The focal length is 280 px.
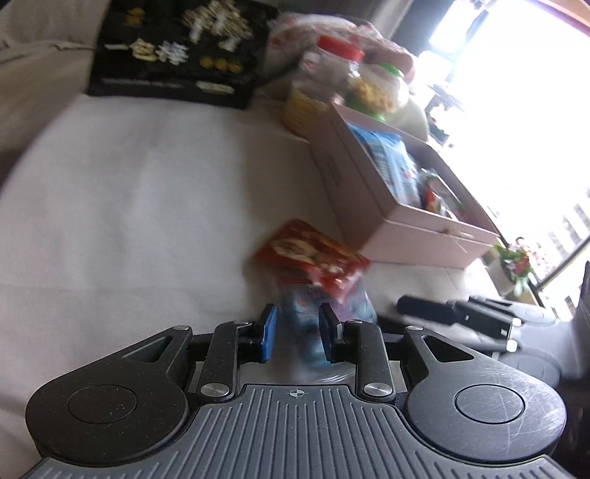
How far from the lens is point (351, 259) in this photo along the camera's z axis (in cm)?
20.6

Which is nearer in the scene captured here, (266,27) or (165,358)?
(165,358)

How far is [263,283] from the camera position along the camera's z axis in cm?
19.0

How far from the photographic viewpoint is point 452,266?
0.308 m

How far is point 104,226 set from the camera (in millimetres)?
161

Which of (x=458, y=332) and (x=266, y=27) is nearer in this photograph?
(x=458, y=332)

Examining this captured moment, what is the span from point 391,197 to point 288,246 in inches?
3.55

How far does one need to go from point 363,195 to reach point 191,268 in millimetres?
157

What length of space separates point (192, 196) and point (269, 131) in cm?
17.6

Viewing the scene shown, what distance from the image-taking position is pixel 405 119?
1.520 ft

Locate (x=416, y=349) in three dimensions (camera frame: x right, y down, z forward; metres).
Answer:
(0.038, 0.034, 0.078)

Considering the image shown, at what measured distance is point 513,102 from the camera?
1637 mm

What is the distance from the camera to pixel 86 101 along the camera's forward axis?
23.8 centimetres

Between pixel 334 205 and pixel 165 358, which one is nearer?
pixel 165 358

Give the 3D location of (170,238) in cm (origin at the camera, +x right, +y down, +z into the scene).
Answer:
(-8.9, -0.4, 18.1)

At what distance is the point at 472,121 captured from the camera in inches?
69.88

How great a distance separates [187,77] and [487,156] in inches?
101.60

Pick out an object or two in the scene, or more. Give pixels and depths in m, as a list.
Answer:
- red snack packet (313, 258): 0.194 m
- green-lidded jar (379, 88): 0.354 m
- black printed bag (177, 59): 0.270 m
- red-lidded jar (328, 70): 0.316 m
- blue snack packet (308, 313): 0.152 m
- pink cardboard box (405, 232): 0.224 m
